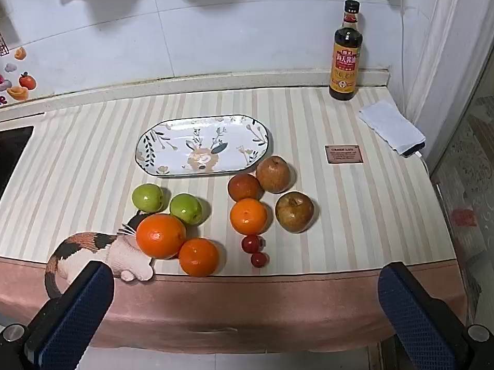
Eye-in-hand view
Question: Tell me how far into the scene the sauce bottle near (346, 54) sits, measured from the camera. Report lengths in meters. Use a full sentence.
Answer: Seen from the camera, the sauce bottle near (346, 54) lies at a depth of 0.634 m.

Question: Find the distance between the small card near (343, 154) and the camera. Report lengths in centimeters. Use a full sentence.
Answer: The small card near (343, 154) lies at roughly 63.6 cm from the camera.

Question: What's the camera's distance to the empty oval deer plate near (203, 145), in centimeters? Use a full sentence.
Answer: Seen from the camera, the empty oval deer plate near (203, 145) lies at a depth of 66.8 cm.

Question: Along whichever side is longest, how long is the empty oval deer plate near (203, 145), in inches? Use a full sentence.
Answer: The longest visible dimension of the empty oval deer plate near (203, 145) is 11.3 in.

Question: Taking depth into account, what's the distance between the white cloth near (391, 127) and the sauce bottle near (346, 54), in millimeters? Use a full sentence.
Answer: The white cloth near (391, 127) and the sauce bottle near (346, 54) are 188 mm apart.

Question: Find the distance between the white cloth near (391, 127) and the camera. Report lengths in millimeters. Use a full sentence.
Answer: From the lens, the white cloth near (391, 127) is about 654 mm away.

